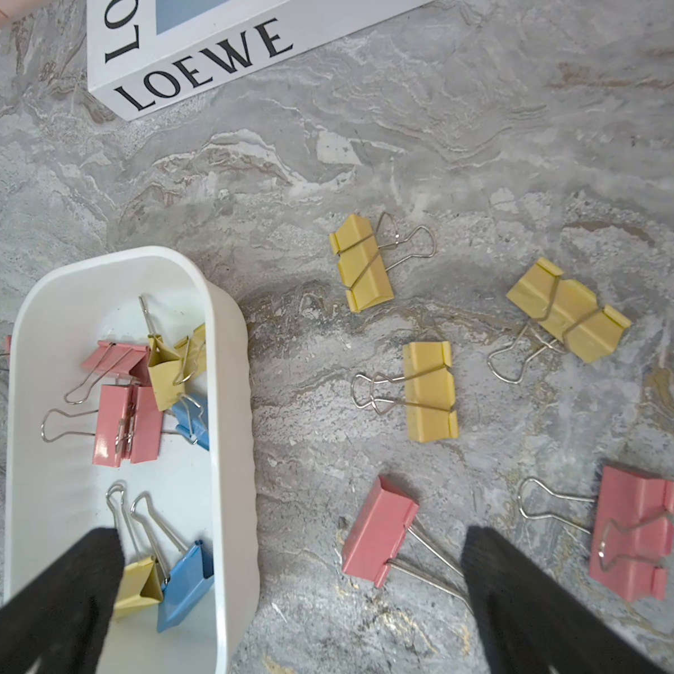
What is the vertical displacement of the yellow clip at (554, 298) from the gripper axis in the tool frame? up: 1.8 cm
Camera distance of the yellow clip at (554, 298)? 18.9 cm
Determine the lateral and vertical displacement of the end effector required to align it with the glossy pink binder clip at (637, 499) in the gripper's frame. right: 15.4 cm and down: 5.1 cm
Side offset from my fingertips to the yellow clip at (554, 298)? right: 12.9 cm
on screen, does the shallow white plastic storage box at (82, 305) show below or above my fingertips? above
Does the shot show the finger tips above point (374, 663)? yes
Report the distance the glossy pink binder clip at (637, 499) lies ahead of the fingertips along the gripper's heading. 5.9 cm
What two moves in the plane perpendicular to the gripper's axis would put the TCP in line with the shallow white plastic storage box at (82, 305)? left: 16.2 cm and down: 2.2 cm
